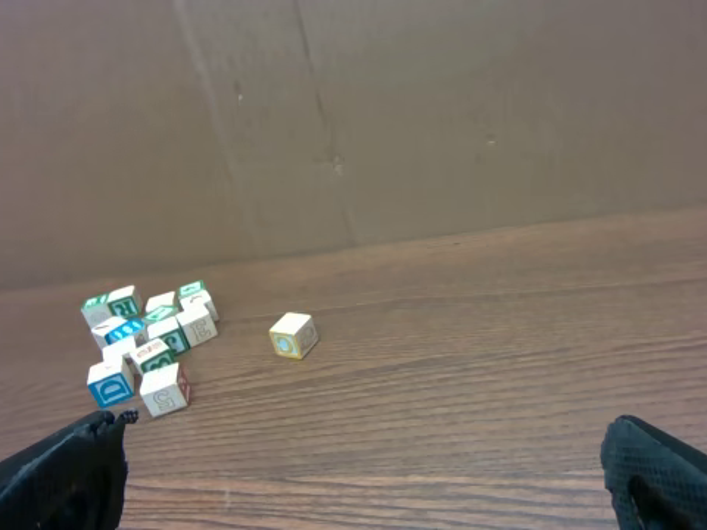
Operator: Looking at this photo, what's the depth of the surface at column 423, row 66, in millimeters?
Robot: 534 mm.
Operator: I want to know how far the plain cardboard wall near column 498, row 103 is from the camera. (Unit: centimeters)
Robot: 53.6 cm.
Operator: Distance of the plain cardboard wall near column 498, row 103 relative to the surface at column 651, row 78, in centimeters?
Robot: 16.1 cm.
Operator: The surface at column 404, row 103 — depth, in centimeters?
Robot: 55.7 cm.
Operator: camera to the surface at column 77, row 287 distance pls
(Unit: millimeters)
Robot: 752 mm.
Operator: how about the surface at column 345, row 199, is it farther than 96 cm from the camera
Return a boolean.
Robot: False
